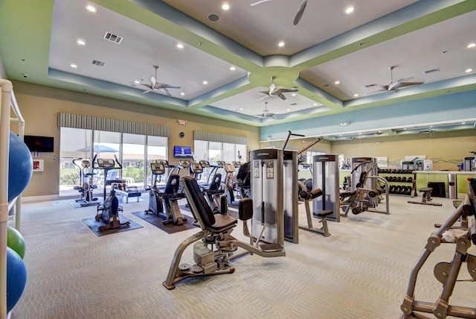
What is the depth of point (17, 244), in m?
1.909
